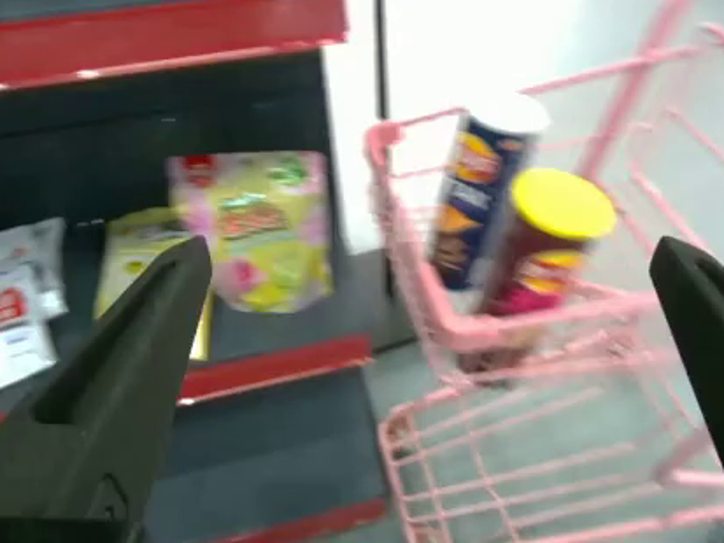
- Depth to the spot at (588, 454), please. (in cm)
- Depth: 110.9 cm.
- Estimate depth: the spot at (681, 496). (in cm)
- It's about 105.5 cm away.
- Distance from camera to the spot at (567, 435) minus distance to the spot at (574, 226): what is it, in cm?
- 75.2 cm behind.
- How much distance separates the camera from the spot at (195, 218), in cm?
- The depth is 66.7 cm.
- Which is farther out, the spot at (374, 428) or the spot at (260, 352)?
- Looks like the spot at (374, 428).
